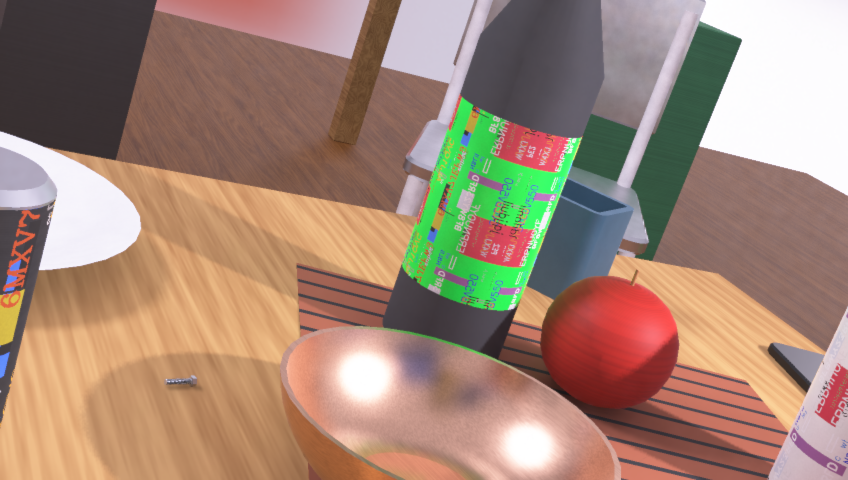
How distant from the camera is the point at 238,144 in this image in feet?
11.40

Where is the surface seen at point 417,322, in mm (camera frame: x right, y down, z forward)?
(-4, 49, 703)

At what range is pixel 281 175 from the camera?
3.32 m

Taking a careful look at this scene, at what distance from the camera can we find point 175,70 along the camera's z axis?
408.4 centimetres

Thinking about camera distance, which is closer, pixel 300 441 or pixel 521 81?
pixel 300 441

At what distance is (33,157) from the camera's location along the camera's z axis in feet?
2.47

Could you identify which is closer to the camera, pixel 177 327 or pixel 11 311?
pixel 11 311

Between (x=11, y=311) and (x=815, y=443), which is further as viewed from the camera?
(x=815, y=443)

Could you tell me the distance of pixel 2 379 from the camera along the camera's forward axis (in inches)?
15.75

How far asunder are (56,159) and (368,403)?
29.8 cm

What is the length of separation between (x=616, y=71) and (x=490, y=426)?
1.80m

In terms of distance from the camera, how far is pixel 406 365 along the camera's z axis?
602 millimetres

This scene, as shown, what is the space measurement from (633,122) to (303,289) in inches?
66.21

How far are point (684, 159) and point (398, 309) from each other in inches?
116.47

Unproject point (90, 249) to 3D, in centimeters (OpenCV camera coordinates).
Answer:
(-18.4, 0.5, 65.5)

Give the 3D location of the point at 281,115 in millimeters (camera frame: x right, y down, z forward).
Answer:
(-476, -416, 3973)

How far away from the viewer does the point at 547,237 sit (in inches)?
34.93

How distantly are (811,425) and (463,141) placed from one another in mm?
249

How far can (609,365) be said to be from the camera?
0.68 metres

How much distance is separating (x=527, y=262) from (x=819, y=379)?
0.18 meters

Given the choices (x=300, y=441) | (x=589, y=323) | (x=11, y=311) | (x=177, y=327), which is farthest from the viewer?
(x=589, y=323)

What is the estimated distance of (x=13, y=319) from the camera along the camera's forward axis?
0.39 m

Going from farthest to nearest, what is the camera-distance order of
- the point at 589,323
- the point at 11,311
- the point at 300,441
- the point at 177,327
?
the point at 589,323, the point at 177,327, the point at 300,441, the point at 11,311
